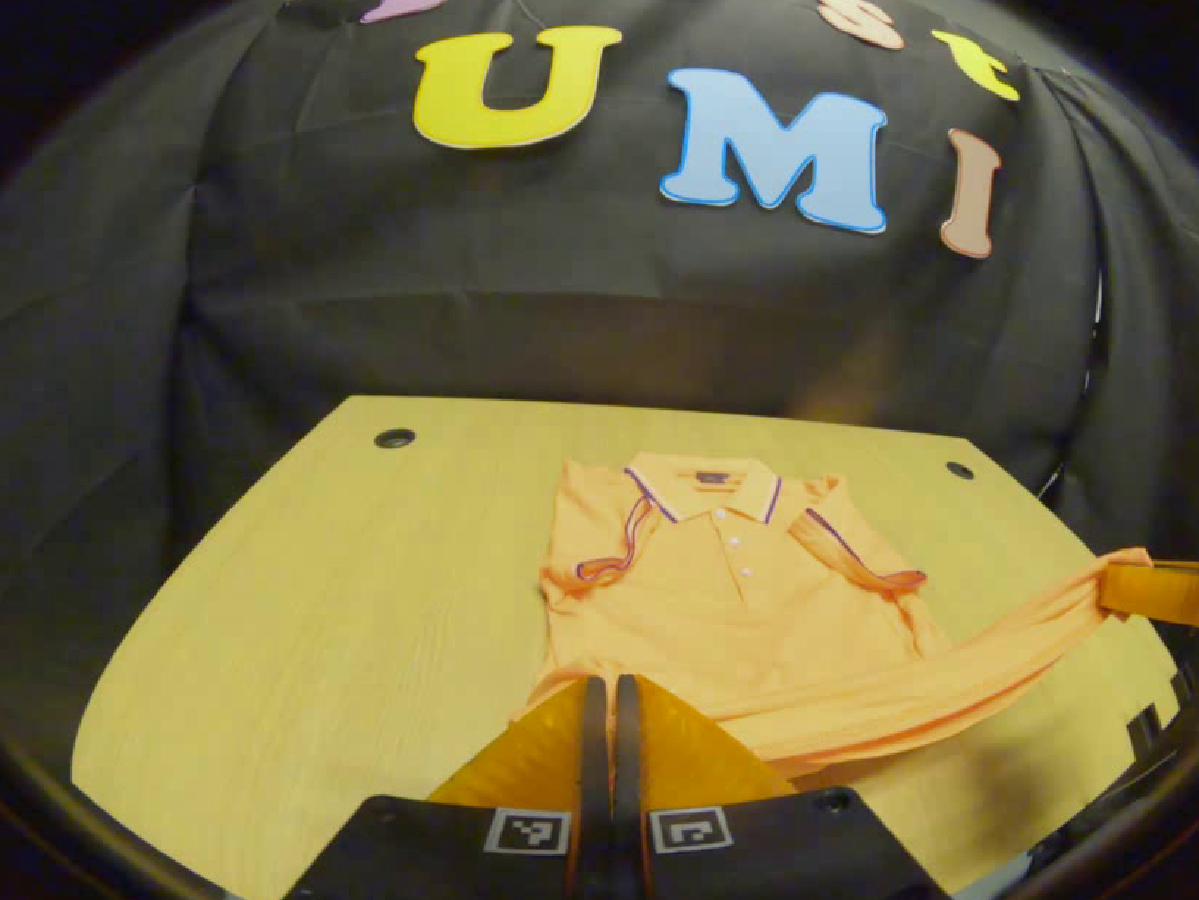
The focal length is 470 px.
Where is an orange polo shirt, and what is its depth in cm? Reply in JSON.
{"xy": [728, 588], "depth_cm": 39.9}
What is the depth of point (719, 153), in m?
0.54
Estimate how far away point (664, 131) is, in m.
0.53
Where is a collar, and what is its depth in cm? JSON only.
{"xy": [662, 473], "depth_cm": 55.9}
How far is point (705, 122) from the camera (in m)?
0.51
